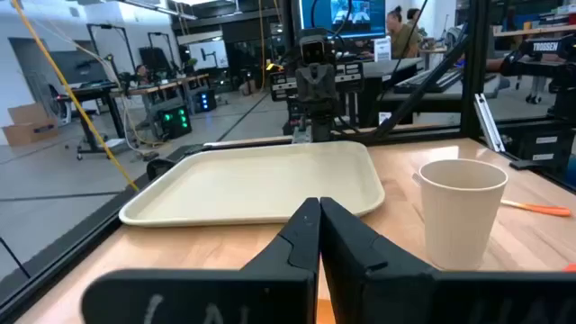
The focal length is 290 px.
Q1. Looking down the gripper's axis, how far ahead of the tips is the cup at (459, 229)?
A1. 162 mm

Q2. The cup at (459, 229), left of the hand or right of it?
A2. right

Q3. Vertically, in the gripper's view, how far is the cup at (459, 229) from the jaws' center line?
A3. down: 109 mm

